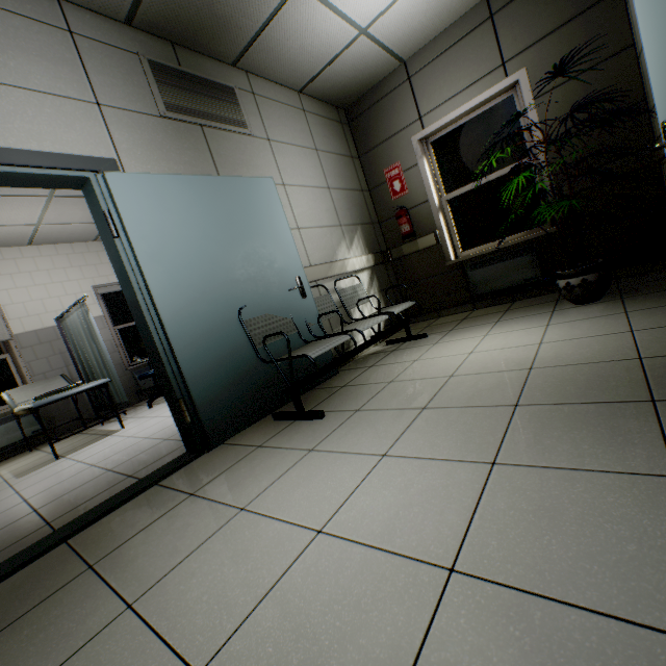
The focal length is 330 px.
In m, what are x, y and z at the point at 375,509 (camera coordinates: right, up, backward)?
(0.16, -0.66, -1.25)

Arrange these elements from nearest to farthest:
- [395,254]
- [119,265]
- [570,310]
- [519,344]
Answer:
[119,265] → [519,344] → [570,310] → [395,254]

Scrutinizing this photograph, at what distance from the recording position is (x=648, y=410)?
4.23 feet

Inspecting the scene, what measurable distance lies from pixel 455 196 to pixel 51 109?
414 cm

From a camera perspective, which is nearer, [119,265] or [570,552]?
[570,552]

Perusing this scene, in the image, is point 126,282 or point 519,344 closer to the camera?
point 126,282

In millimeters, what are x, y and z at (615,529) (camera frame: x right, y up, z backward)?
(736, -511, -868)

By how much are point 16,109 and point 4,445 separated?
5.37 m

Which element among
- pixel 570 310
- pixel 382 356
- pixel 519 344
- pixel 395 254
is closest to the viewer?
pixel 519 344

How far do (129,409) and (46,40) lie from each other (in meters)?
5.53

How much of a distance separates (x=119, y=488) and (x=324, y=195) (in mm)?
3615

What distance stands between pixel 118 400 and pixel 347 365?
370 centimetres

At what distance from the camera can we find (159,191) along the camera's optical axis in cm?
243

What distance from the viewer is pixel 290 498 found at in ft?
4.93

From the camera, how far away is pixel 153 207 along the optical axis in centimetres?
238

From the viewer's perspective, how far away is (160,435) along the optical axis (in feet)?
11.3

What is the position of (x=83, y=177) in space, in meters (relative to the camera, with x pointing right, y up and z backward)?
(-1.65, 1.03, -2.21)

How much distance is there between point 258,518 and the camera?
1.44m

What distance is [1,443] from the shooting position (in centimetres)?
508

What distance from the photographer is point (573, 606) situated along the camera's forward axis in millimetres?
728

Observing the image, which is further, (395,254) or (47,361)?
(47,361)

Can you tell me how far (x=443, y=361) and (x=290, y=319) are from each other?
4.57 ft

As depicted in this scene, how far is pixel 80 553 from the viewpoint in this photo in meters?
1.64
